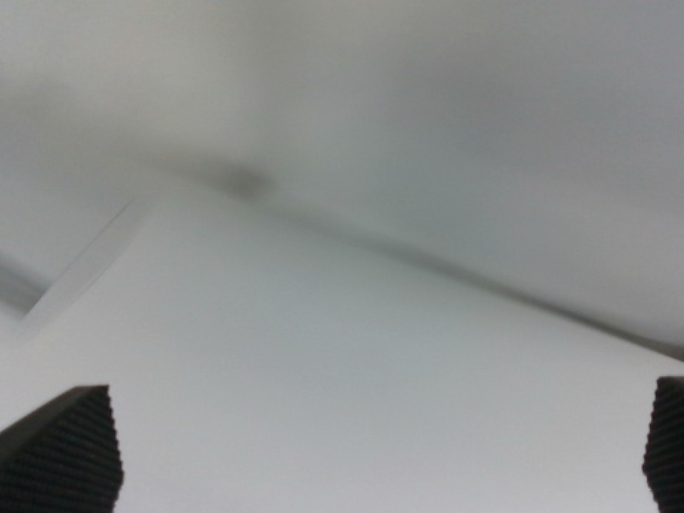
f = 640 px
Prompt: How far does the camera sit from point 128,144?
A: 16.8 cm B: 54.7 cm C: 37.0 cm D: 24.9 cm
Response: B

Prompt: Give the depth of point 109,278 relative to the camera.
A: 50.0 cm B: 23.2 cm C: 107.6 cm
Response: A

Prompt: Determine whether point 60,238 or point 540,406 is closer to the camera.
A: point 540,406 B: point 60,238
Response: A

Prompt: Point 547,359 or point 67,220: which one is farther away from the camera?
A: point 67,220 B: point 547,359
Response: A

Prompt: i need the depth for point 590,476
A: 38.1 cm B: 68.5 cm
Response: A

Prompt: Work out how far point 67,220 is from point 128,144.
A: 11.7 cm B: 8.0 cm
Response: B

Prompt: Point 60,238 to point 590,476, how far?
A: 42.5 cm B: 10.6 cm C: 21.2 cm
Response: A

